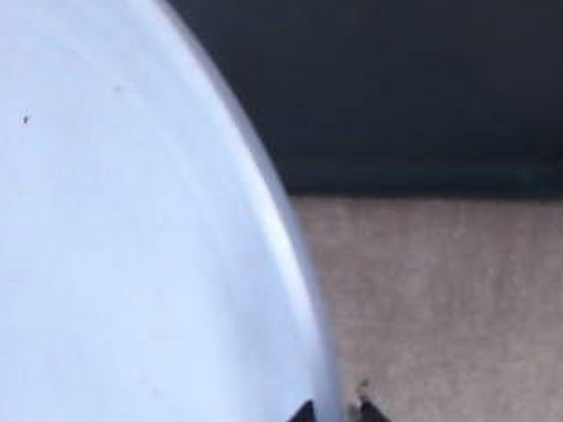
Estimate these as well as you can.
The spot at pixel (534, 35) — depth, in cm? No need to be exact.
31 cm

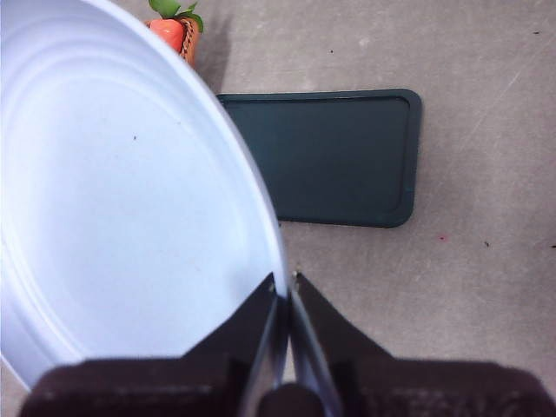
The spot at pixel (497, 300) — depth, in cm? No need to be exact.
33 cm

